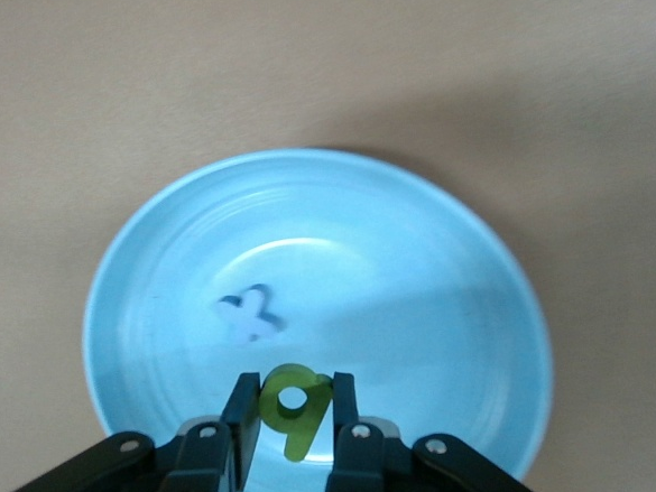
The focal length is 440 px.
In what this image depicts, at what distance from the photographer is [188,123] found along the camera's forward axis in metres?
0.19

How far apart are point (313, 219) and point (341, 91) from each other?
5.4 centimetres

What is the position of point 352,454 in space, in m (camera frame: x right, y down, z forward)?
(0.006, 0.052, 0.107)

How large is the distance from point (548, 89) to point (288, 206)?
112 mm

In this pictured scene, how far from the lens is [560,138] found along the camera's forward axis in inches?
6.75

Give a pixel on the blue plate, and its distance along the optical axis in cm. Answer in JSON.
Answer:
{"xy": [431, 268], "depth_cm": 18.4}

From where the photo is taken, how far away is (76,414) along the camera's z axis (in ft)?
0.77

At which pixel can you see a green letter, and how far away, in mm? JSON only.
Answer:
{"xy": [293, 415], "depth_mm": 148}

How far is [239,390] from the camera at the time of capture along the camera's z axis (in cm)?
14.4

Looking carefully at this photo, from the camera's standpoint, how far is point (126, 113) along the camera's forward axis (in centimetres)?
19.1

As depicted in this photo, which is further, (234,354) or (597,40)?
(234,354)

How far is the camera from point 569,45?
16.3 centimetres

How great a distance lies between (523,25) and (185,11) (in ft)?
0.44

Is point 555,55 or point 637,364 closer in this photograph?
point 555,55

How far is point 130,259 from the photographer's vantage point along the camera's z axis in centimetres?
18.8

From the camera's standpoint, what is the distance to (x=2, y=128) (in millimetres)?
200

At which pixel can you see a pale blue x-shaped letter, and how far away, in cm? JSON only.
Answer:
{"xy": [249, 314], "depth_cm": 19.5}

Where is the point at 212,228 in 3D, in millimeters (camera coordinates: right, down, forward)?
(-51, -8, 191)

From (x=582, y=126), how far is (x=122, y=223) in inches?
7.98

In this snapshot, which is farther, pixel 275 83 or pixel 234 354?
pixel 234 354
